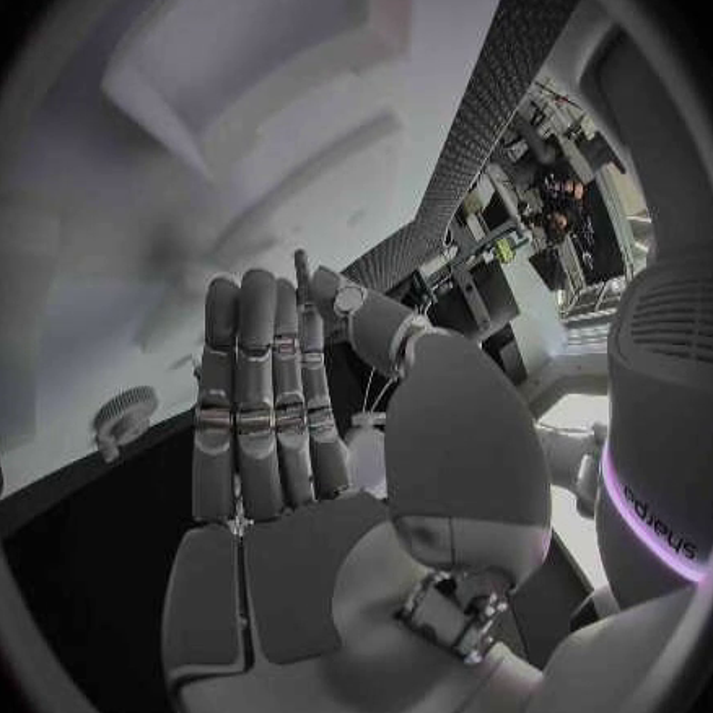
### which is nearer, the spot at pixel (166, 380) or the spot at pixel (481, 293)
The spot at pixel (166, 380)

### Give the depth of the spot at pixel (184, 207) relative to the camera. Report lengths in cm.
Around 6.1 cm

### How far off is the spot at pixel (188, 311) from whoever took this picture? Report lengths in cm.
Around 11.0 cm

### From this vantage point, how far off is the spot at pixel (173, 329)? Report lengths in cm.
Around 11.1 cm

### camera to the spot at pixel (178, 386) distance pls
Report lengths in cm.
Around 18.6 cm

